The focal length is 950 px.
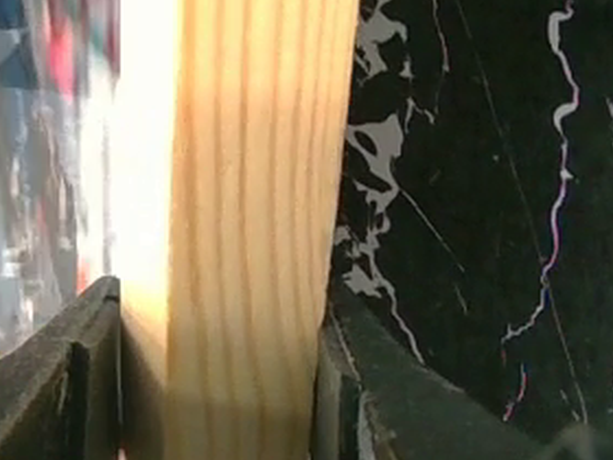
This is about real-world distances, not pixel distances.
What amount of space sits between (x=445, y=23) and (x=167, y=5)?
6.68 inches

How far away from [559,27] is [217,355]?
0.518 feet

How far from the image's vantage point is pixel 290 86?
0.114 m

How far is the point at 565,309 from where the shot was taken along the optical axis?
27.1cm

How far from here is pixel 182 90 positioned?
108mm

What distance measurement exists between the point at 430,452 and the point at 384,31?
21.3 centimetres

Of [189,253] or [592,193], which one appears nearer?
[189,253]

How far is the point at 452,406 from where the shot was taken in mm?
93

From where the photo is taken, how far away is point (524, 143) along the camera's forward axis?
0.857 ft

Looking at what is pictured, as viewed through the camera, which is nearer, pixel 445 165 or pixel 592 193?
pixel 592 193

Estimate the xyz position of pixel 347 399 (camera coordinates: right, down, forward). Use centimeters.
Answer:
(0.4, 1.7, 9.9)

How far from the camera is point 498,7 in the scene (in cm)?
25.3

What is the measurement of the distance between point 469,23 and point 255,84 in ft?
0.529

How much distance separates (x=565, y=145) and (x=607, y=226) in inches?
0.94

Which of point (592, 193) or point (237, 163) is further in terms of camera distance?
point (592, 193)

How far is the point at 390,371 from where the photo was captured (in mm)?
103

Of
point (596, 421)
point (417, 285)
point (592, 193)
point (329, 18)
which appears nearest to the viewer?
point (329, 18)

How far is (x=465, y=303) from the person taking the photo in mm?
292

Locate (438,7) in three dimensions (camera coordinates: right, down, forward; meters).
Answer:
(0.037, -0.062, 0.264)

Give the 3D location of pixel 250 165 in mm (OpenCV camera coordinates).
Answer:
(-7, -8, 115)

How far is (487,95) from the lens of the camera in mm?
263

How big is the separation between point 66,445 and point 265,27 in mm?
52

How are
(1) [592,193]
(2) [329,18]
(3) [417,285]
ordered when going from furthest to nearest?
1. (3) [417,285]
2. (1) [592,193]
3. (2) [329,18]
